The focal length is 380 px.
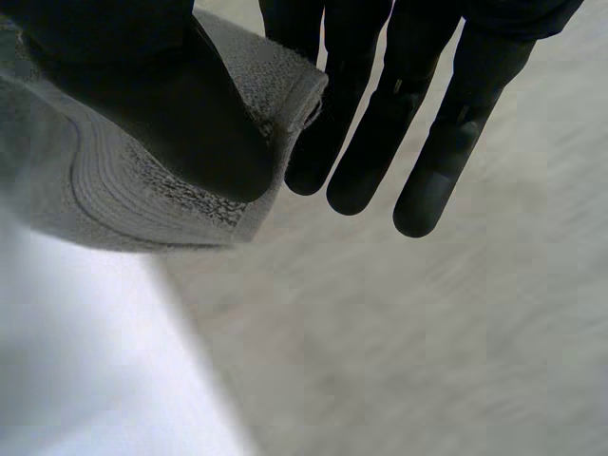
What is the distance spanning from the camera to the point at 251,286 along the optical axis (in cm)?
59.3

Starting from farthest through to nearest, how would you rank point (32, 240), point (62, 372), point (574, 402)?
point (574, 402) → point (32, 240) → point (62, 372)

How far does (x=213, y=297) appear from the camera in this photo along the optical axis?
598 mm

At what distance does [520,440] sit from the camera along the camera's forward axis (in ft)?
1.744

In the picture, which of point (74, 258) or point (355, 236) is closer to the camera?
point (74, 258)

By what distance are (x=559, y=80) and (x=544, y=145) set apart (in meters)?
0.107

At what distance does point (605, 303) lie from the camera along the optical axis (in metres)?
0.538

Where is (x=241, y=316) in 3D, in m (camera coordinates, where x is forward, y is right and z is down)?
(0.590, -0.093, 0.145)

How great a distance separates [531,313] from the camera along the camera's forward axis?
54.6 centimetres

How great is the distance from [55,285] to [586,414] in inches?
27.89

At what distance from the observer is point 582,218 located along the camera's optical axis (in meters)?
0.552

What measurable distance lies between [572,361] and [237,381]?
0.496 meters

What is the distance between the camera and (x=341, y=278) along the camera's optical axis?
58.0 centimetres

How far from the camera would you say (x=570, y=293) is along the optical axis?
0.544 m

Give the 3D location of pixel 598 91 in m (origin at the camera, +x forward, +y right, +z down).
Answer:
(0.566, 0.456, -0.204)

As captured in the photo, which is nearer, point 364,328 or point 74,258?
point 74,258

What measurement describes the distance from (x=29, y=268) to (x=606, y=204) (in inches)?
29.61

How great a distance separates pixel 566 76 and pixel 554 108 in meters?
0.055

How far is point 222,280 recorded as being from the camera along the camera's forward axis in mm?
599

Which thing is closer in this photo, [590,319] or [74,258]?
[74,258]

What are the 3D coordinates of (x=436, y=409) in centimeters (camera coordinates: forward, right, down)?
(54.7, 20.0, 27.3)

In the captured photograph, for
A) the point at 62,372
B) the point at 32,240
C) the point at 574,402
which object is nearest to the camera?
the point at 62,372

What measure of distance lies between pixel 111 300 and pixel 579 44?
0.777m
